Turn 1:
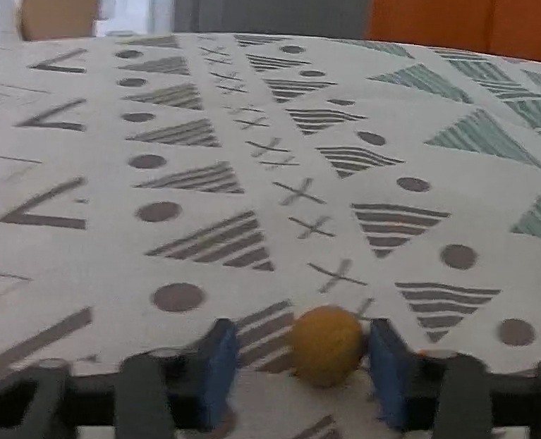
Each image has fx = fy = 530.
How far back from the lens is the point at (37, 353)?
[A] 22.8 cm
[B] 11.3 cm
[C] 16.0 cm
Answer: [C] 16.0 cm
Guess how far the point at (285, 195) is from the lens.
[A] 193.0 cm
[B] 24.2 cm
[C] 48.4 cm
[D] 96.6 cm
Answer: [B] 24.2 cm
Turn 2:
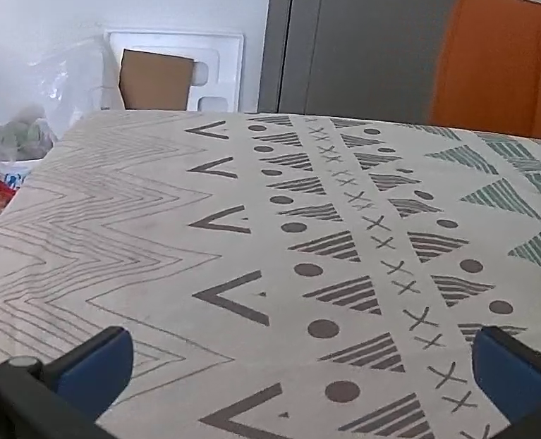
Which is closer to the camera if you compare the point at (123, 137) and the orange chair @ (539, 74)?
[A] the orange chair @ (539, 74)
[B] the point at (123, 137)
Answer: [B] the point at (123, 137)
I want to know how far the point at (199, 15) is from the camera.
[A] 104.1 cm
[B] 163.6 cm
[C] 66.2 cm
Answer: [B] 163.6 cm
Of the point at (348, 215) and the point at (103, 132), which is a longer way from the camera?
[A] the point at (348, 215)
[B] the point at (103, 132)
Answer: [B] the point at (103, 132)
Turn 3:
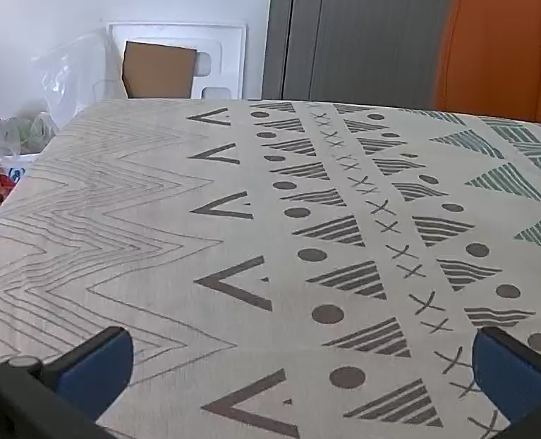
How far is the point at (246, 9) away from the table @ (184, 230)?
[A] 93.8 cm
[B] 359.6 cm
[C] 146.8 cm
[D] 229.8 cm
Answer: [C] 146.8 cm
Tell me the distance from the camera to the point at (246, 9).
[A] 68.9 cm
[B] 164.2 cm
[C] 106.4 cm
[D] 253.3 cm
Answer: [B] 164.2 cm
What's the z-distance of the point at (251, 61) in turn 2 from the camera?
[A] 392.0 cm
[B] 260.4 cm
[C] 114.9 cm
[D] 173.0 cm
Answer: [D] 173.0 cm
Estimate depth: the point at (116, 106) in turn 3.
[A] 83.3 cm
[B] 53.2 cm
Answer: [B] 53.2 cm
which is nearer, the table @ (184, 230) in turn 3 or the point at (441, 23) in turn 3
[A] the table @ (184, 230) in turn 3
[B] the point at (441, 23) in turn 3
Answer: [A] the table @ (184, 230) in turn 3
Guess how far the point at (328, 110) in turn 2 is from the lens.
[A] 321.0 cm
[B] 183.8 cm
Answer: [B] 183.8 cm
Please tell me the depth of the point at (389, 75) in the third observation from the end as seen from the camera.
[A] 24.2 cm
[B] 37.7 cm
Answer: [B] 37.7 cm
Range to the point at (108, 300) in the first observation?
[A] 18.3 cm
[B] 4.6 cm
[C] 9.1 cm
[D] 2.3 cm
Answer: [A] 18.3 cm
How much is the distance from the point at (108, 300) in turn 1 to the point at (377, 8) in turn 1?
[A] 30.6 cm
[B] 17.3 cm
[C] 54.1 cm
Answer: [C] 54.1 cm
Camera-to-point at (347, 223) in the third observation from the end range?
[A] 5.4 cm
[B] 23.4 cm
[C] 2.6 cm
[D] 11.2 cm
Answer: [B] 23.4 cm
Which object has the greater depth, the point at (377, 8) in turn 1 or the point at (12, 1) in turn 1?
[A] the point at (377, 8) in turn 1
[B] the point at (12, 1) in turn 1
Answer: [B] the point at (12, 1) in turn 1
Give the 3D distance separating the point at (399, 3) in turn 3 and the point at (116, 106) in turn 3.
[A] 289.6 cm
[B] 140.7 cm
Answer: [B] 140.7 cm
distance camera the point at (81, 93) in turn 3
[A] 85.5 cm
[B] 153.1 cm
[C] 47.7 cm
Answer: [B] 153.1 cm
